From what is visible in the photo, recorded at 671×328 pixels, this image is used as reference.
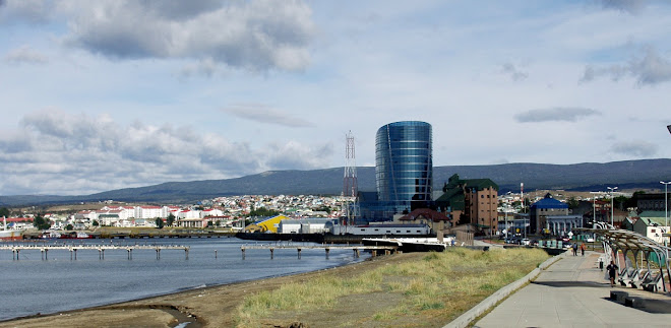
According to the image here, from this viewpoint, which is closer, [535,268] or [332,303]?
[332,303]

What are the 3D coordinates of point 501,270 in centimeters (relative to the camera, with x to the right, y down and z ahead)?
(1170, 751, 5112)

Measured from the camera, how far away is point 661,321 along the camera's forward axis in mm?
21438

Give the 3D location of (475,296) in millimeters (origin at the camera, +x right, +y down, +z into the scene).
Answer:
(6229, 5889, 32375)

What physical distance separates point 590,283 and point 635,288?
272 centimetres

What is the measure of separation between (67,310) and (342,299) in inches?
709

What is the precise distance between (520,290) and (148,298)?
27.1m

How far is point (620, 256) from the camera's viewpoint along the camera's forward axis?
58.3 metres

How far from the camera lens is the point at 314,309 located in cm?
3169

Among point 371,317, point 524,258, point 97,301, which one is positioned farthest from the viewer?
point 524,258

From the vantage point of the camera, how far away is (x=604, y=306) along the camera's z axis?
25938 millimetres

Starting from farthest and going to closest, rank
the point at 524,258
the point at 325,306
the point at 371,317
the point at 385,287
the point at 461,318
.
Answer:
the point at 524,258, the point at 385,287, the point at 325,306, the point at 371,317, the point at 461,318

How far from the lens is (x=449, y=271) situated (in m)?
53.8

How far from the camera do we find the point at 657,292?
31.2 m

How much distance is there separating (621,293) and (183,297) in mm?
28442

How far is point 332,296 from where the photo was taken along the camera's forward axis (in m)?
35.9

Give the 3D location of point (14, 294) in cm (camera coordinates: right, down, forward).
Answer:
(-2484, 1016, 5628)

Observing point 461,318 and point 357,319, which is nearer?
point 461,318

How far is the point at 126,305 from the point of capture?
140 feet

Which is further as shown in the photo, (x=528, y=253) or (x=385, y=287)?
(x=528, y=253)

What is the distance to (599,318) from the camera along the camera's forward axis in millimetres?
22578

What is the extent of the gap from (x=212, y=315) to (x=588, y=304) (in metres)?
17.4

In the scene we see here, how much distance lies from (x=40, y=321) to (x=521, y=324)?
977 inches
